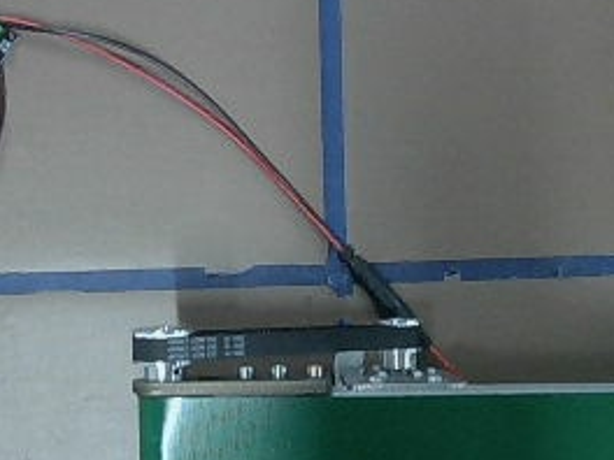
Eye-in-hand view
The surface at (431, 338) is at a depth of 50.7 centimetres.
Taking depth into account, the surface at (129, 456) and the surface at (505, 428) are 18.0 centimetres apart.
The straight-line distance between the surface at (431, 338) and the surface at (203, 363) is 12.2 centimetres.
From the lens, the surface at (129, 456) is about 50.2 centimetres away.
The surface at (557, 375) appears at a camera distance of 50.8 centimetres.
The surface at (401, 38) appears at a camera distance of 50.8 centimetres.
Between the surface at (552, 108) and the surface at (505, 428), the one more in the foreground is the surface at (505, 428).
From the viewpoint of this photo, the surface at (203, 363) is 43.8 centimetres away.
